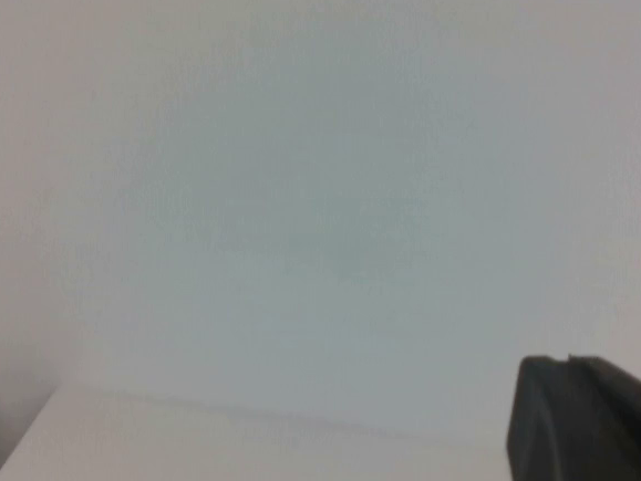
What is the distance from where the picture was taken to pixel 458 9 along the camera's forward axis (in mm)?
517

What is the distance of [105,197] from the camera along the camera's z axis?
23.04 inches

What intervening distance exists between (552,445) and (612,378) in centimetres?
1.9

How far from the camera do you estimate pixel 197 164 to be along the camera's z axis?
0.57m

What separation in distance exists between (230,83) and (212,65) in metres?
0.02

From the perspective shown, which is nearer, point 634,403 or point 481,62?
point 634,403

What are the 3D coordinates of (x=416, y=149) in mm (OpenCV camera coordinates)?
(80, -75, 558)

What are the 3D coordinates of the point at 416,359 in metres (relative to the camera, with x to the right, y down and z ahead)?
(0.089, 0.110, 0.622)

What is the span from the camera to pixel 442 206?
0.57 meters

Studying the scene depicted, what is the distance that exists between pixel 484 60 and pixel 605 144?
0.12 m

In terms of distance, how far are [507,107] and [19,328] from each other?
47.7cm

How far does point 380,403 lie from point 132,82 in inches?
14.30

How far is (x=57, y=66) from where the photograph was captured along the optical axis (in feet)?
1.81

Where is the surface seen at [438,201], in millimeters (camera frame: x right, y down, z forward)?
(101, -33, 572)

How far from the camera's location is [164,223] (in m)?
0.59

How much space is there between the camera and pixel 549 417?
96 millimetres

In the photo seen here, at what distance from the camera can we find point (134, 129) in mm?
565

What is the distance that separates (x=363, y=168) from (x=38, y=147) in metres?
0.28

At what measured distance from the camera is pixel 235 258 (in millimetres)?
598

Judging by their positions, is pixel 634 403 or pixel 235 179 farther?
pixel 235 179
